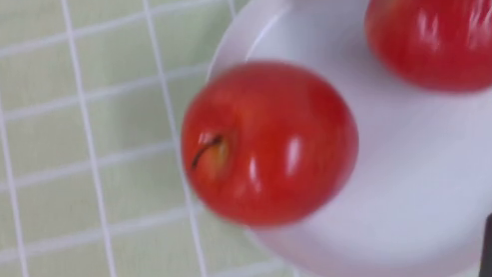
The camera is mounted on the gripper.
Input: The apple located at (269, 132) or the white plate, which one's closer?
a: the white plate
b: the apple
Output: b
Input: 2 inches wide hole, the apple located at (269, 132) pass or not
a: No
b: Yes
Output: a
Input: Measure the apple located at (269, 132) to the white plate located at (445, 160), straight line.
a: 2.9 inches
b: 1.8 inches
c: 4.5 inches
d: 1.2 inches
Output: c
